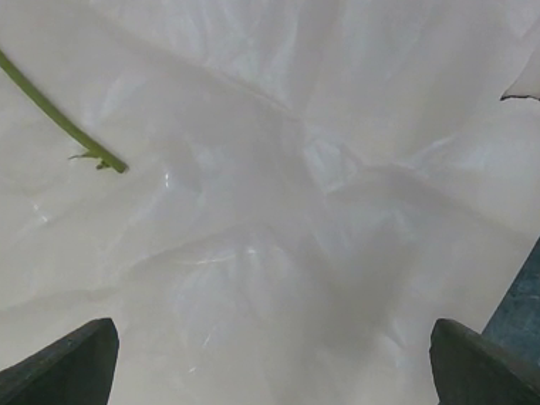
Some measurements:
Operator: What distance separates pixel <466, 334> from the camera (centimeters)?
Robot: 12.7 centimeters
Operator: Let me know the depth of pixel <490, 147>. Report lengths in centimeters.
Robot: 22.7 centimeters
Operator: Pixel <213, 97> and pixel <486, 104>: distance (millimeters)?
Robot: 117 millimeters
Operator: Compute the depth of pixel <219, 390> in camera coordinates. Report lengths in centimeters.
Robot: 25.4 centimeters
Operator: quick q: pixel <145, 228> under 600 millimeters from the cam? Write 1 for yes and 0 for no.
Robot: 1
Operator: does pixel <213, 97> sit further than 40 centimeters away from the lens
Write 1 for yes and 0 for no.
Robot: 0
